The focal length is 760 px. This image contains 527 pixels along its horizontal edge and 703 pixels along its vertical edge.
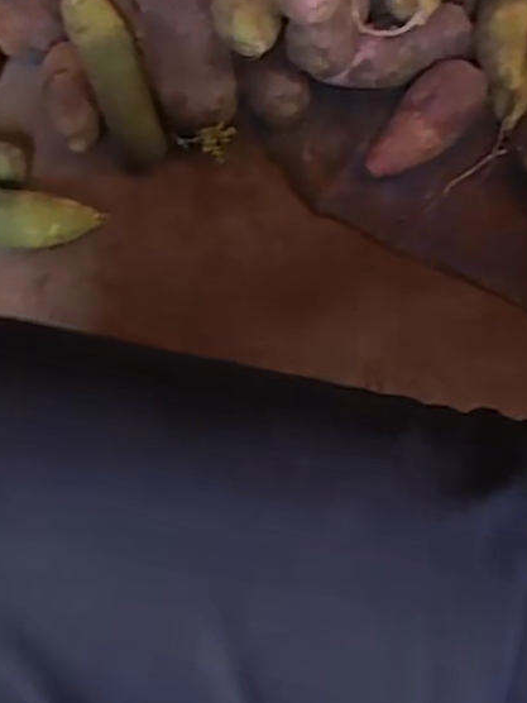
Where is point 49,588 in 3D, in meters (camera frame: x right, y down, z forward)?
(-0.055, 0.061, 0.196)

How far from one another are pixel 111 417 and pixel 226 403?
1.61 inches

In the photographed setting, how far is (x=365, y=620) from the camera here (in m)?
0.240

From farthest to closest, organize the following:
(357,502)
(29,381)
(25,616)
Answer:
1. (357,502)
2. (29,381)
3. (25,616)

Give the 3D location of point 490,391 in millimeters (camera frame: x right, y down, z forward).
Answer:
(200, 35, 688)

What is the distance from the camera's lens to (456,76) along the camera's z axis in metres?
0.730

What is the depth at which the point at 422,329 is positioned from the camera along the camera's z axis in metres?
0.713

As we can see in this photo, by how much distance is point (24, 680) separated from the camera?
198 millimetres

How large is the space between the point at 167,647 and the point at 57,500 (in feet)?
0.167

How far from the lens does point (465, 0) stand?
2.616 ft

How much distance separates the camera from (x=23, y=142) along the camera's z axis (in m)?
0.804

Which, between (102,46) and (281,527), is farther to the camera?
(102,46)

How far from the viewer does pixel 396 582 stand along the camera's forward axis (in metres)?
0.246

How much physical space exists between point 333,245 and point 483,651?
0.530 m

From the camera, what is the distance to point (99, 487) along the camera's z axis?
0.675 ft

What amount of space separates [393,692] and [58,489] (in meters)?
0.126

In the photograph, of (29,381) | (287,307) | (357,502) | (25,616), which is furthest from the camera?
(287,307)

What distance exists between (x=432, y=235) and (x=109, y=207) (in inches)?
12.57

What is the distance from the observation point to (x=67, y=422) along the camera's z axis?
0.695ft

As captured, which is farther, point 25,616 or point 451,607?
point 451,607

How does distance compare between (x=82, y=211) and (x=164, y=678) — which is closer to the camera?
(x=164, y=678)

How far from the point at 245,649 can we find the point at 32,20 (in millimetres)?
751

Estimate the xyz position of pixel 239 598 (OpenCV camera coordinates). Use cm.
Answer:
(-0.7, 7.0, 21.8)
